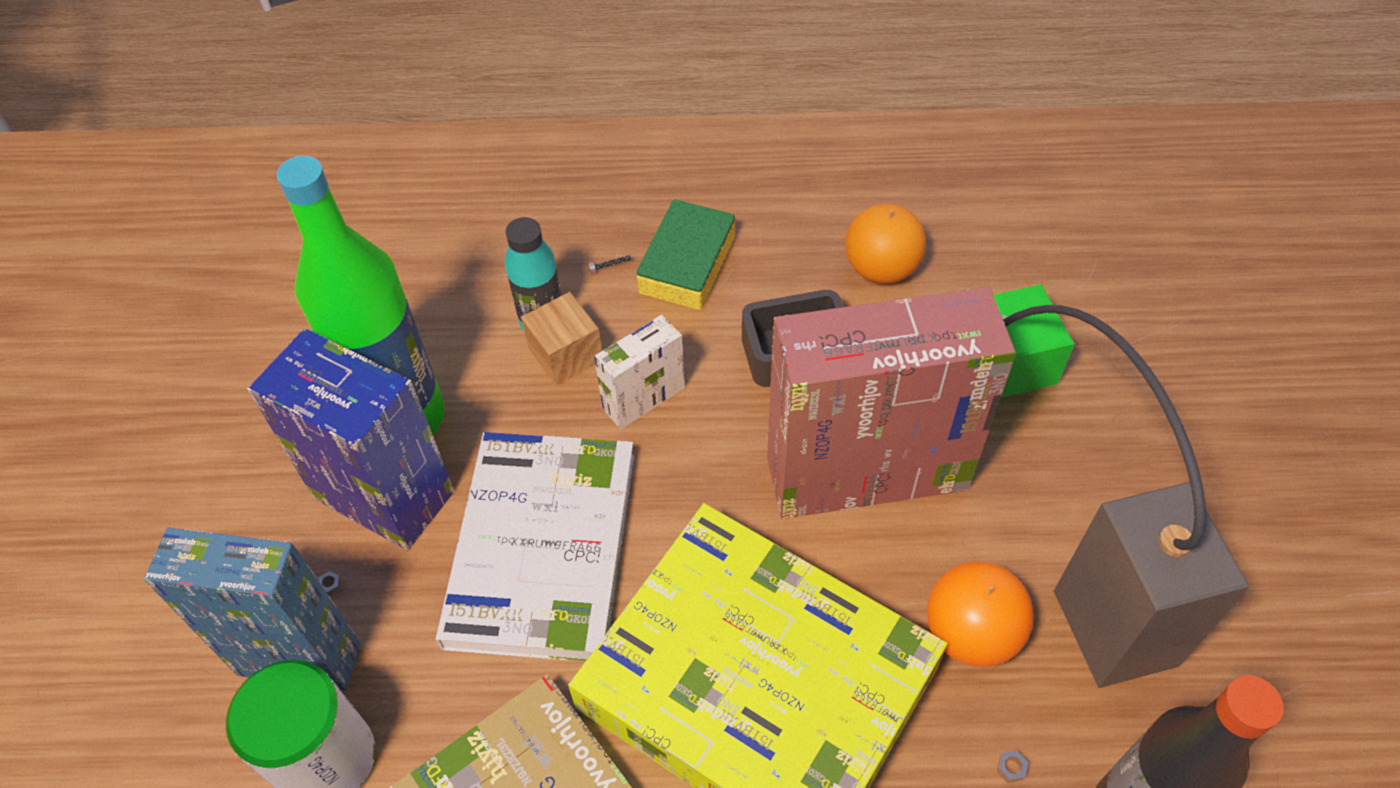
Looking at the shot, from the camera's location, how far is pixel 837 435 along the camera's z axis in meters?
0.877

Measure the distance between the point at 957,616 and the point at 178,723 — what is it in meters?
0.592

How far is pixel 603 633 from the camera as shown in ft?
2.951

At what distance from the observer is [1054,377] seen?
1.032 meters

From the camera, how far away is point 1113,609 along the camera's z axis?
0.831 meters

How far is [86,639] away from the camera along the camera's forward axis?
929mm

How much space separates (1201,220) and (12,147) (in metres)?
1.228

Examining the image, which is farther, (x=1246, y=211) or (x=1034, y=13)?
(x=1034, y=13)

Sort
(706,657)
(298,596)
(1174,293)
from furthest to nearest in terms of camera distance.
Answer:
(1174,293)
(706,657)
(298,596)

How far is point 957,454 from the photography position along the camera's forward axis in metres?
0.932

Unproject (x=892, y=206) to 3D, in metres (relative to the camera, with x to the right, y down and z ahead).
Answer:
(0.178, -0.173, 1.082)

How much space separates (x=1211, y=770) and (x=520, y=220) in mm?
665

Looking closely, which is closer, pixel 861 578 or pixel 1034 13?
pixel 861 578

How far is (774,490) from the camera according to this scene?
3.247ft

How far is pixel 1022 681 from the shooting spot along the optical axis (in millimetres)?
894

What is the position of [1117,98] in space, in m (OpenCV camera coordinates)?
(0.805, -0.569, 2.257)

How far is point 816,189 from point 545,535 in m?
0.467
